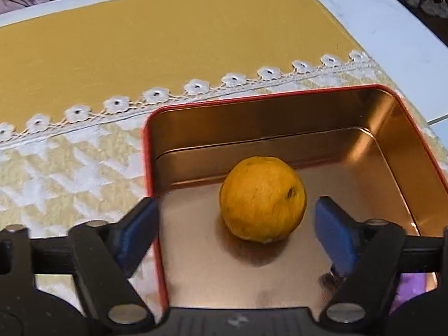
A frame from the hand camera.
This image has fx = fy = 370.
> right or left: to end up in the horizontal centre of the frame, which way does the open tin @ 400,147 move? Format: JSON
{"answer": "left"}
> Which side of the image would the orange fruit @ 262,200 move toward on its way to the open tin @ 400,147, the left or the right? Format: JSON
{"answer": "right"}
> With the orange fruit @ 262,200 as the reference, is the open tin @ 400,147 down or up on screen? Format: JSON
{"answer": "up"}
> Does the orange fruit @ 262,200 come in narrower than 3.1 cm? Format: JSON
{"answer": false}
